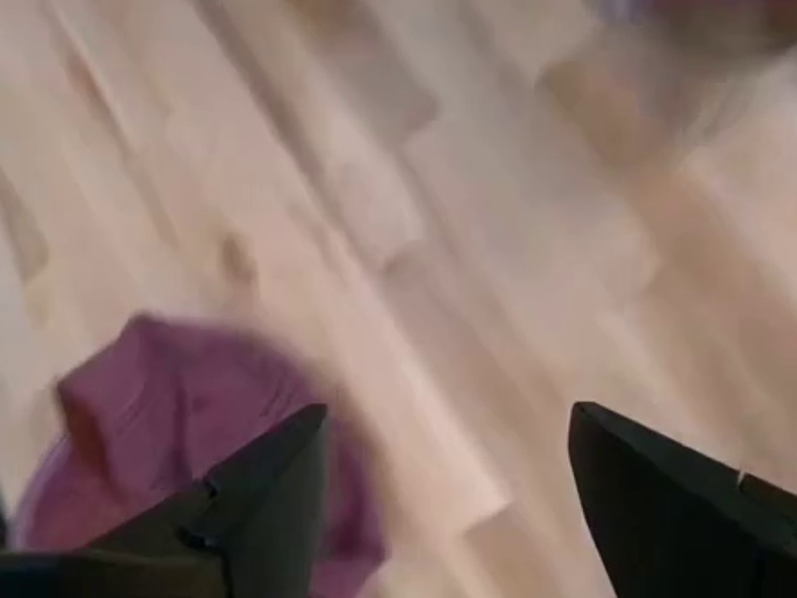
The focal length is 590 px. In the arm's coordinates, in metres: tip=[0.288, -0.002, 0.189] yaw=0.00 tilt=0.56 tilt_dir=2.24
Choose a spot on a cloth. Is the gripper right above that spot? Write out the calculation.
Cloth: pixel (188, 388)
Where the gripper would land: (570, 389)
Offset right in the picture ≈ -0.209 m
Offset up in the picture ≈ -0.001 m
Picture right, in the arm's axes = (cos(yaw), sin(yaw)) = (cos(0.00), sin(0.00)) = (1.000, 0.000)
Picture up, in the arm's axes = (-sin(yaw), cos(yaw)) = (0.000, 1.000)
Move = offset right * picture right + offset up * picture up = -0.209 * (1.000, 0.000) + (-0.001) * (0.000, 1.000) = (-0.209, -0.001) m
New position = tip + move = (0.288, -0.002) + (-0.209, -0.001) = (0.079, -0.003) m
Length of the move = sqrt((-0.209)^2 + (-0.001)^2) = 0.209 m
Lined up (within 0.02 m)? 0.209 >= 0.02, so no
